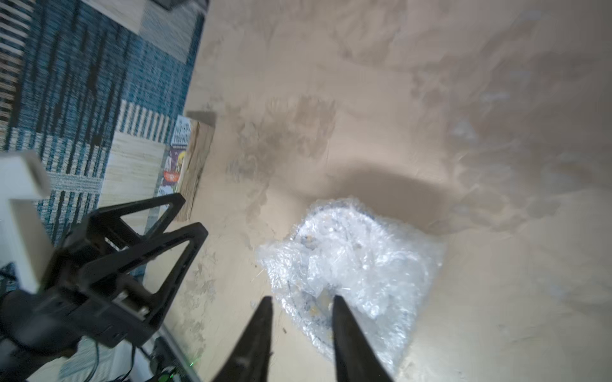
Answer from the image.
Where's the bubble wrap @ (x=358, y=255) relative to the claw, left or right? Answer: The answer is right.
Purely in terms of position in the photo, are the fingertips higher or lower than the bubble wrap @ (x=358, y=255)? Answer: The fingertips are lower in the photo.
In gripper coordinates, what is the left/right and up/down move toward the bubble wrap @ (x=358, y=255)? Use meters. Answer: It's 0.050 m right and 0.050 m down.
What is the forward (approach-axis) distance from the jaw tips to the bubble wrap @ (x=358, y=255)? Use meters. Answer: Roughly 0.088 m ahead of the tips.
